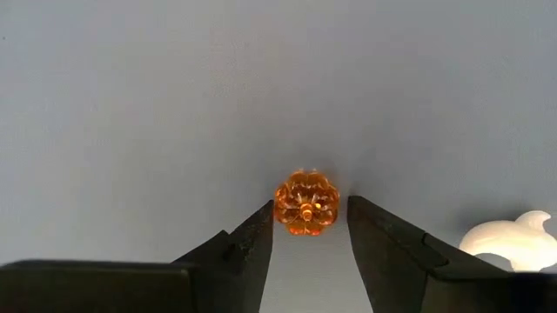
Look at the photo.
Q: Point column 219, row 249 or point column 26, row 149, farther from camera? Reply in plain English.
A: Point column 26, row 149 lies farther out.
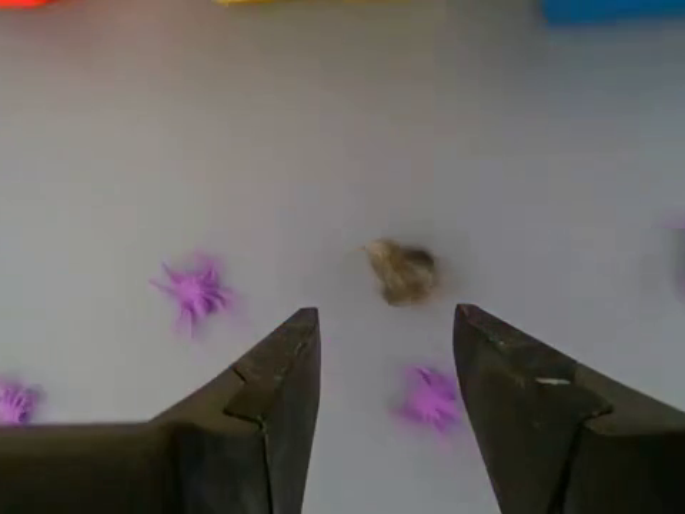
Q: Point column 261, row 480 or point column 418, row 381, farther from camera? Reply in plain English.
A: Point column 418, row 381 lies farther out.
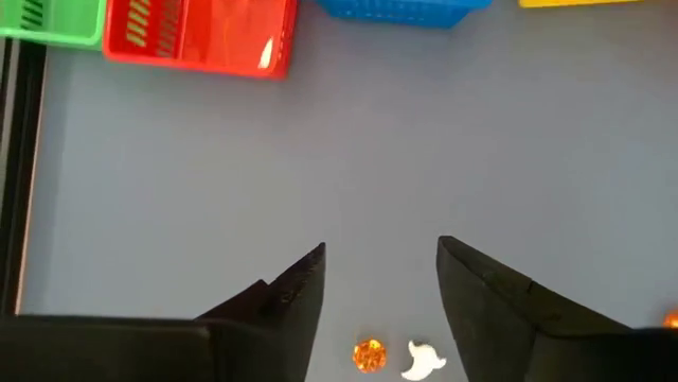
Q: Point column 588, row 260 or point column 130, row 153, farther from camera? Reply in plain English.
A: Point column 130, row 153 lies farther out.
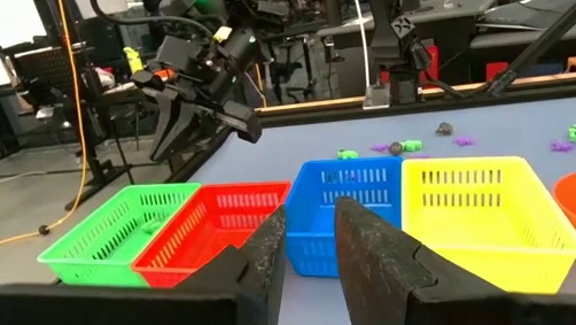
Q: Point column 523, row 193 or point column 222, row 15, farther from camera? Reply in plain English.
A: Point column 222, row 15 lies farther out.
